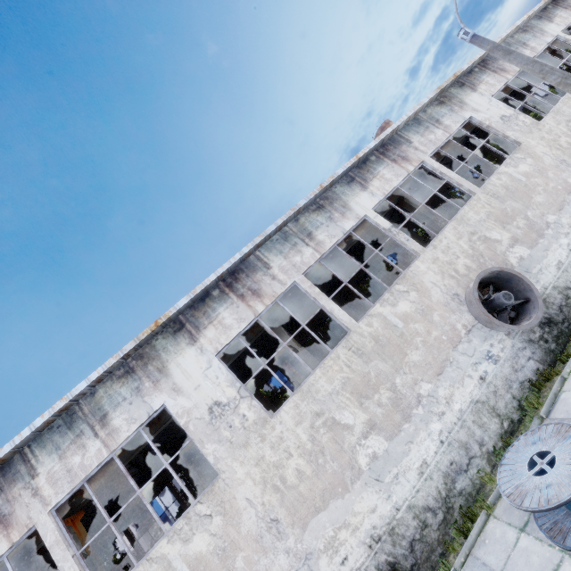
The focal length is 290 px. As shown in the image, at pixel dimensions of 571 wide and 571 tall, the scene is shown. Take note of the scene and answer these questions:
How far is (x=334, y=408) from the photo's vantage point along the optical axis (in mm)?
8602

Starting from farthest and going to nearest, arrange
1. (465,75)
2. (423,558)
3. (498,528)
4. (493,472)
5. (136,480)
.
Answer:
(136,480) > (465,75) > (493,472) > (423,558) > (498,528)

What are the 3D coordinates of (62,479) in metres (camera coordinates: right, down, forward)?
(-6.12, 5.32, 7.82)

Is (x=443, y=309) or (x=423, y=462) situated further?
(x=443, y=309)

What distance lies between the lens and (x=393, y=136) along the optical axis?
13.2 m

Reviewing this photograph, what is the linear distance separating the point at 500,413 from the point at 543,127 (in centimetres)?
1366

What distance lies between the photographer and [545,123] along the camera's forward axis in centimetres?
1362

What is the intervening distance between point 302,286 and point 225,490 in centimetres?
643

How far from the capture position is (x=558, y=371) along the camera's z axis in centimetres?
872

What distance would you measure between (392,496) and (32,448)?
10147 mm

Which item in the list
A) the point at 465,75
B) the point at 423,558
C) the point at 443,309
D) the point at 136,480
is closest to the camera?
the point at 423,558

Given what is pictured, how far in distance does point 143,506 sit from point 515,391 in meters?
26.9

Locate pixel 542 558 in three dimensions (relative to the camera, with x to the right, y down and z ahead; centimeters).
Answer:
(489, 519, 542)

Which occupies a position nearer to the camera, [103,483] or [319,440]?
[319,440]

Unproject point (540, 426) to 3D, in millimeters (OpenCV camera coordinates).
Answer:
(5834, 3239, 6539)

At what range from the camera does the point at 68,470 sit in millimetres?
7906

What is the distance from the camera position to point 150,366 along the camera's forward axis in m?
9.03

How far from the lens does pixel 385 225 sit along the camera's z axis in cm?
1123

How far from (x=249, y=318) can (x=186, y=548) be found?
6.22 metres

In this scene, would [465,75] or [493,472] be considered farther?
[465,75]

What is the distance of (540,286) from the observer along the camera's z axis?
10258 millimetres

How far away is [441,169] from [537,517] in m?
11.9

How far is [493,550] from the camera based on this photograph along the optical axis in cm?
633
